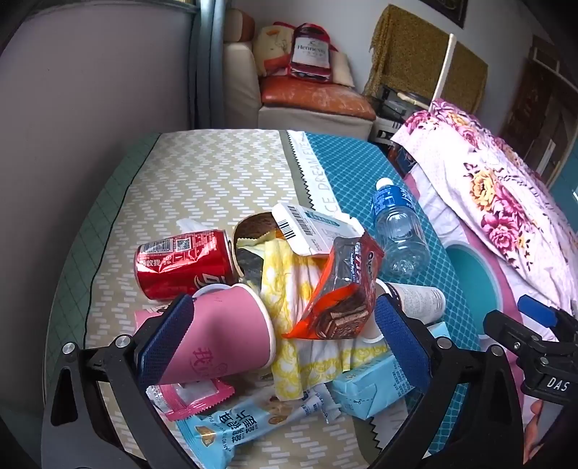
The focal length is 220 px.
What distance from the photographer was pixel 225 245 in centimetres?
19.5

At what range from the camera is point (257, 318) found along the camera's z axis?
5.57 inches

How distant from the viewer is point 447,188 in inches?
21.36

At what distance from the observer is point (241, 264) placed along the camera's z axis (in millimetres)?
191

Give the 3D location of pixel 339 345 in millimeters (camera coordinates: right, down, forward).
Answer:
(52, 102, 181)

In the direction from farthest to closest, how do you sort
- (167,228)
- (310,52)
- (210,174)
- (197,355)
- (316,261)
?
(310,52) → (210,174) → (167,228) → (316,261) → (197,355)

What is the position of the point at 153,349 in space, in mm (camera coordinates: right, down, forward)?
(-48, 43, 64)

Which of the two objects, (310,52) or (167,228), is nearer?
(167,228)

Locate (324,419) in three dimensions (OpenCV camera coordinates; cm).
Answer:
(3.8, 16.9, 14.9)

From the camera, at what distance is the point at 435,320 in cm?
19.2

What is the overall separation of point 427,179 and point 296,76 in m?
0.985

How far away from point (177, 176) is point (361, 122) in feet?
3.551

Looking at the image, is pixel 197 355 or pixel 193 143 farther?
pixel 193 143

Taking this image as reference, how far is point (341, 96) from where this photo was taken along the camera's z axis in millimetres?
1044

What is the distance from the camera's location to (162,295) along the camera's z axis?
184mm

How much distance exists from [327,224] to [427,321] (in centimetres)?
15.1

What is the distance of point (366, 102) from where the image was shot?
105.8 cm

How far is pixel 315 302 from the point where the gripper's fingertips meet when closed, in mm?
29

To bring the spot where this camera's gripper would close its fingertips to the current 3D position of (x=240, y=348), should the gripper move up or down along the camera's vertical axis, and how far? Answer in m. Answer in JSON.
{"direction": "down", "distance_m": 0.040}

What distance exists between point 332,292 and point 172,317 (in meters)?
0.099

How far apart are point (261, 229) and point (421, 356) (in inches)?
7.20

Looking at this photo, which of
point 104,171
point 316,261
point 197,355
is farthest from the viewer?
point 104,171

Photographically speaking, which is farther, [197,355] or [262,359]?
[262,359]

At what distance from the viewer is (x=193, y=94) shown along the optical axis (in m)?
0.876

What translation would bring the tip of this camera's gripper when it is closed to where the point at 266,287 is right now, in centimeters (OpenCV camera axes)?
(-1.2, 0.6, 4.0)

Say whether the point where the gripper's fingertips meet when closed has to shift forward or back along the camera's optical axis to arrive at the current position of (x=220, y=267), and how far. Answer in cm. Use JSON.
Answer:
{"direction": "forward", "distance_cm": 6.0}

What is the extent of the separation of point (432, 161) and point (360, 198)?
1.612ft
